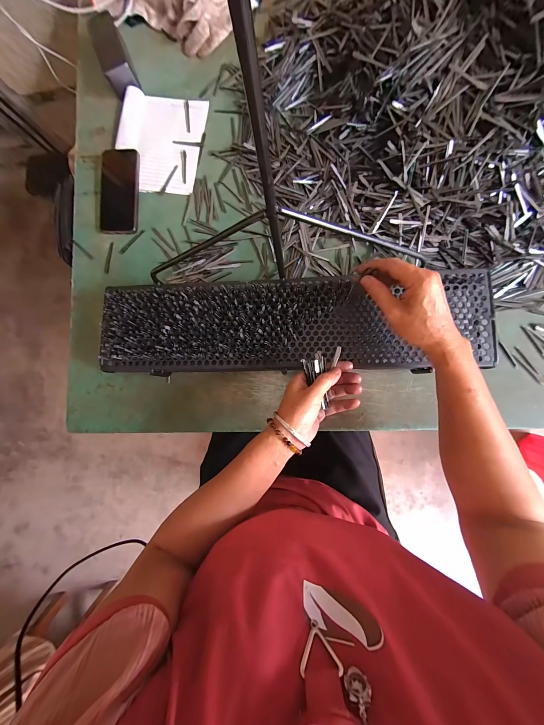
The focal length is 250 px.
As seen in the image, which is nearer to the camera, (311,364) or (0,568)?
(311,364)

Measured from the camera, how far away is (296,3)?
489 mm

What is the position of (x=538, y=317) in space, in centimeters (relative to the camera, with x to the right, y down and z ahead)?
(44.0, -7.4, 41.1)

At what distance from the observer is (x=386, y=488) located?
0.99 meters

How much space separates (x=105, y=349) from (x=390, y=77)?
630mm

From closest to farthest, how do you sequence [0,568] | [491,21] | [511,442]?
[511,442]
[491,21]
[0,568]

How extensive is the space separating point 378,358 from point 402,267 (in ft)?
0.47

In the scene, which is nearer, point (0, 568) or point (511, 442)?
point (511, 442)

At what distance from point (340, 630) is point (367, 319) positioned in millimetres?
342

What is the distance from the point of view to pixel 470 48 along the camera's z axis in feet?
1.23

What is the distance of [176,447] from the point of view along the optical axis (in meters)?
1.13

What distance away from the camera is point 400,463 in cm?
98.4

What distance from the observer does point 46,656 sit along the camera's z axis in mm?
585

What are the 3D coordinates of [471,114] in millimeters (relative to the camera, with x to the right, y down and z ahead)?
(304, -379, 381)

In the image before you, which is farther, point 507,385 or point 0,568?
point 0,568

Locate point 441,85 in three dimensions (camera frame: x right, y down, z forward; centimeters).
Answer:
(26.3, -43.1, 38.6)

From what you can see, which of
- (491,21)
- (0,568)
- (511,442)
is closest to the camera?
(511,442)

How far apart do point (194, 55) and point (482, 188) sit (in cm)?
62.3

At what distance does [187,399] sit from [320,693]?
1.267 ft

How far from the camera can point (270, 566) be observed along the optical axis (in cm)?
23.2

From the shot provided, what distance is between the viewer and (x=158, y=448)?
1121 mm

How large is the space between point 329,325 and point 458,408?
19.3 centimetres

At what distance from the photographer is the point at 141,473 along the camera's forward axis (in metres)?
1.12
